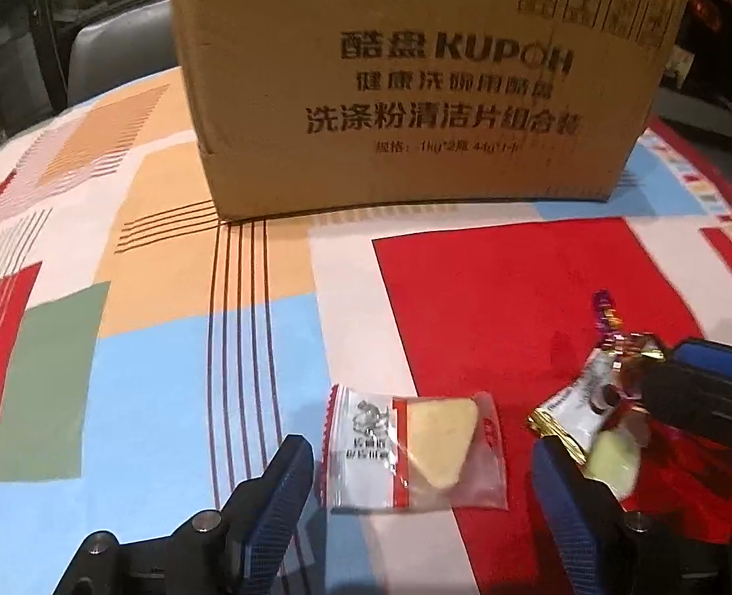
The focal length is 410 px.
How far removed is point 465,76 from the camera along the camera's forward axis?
15.4cm

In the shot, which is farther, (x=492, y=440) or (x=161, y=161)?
(x=161, y=161)

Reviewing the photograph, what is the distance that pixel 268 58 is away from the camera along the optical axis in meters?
0.140

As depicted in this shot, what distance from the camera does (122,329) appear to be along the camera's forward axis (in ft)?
0.552

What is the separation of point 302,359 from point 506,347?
8.2cm

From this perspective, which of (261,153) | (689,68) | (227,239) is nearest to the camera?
(261,153)

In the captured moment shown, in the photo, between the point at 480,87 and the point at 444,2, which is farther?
the point at 480,87

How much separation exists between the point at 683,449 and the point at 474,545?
0.322 ft

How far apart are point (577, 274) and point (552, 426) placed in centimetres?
9.0

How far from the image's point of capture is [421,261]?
0.616ft

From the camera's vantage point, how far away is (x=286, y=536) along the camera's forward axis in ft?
0.290

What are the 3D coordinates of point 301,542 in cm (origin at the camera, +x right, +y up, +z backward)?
(-2.3, -7.7, -11.1)

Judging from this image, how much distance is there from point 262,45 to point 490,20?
0.298 feet

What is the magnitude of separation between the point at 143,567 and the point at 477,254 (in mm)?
181

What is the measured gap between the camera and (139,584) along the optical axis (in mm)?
60

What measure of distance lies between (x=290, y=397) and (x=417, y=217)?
11.4 centimetres

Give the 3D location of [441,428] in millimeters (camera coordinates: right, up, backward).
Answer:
(24, -42, -125)

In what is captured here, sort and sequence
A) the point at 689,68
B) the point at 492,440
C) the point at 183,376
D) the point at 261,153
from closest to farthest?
the point at 492,440 → the point at 183,376 → the point at 261,153 → the point at 689,68

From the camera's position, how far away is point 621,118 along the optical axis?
16.8 cm

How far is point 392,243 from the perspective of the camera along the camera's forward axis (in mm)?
196

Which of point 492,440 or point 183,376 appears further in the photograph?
point 183,376

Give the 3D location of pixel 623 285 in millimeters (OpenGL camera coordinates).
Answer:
(131, 9, -178)

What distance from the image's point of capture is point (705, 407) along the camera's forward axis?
0.072 m
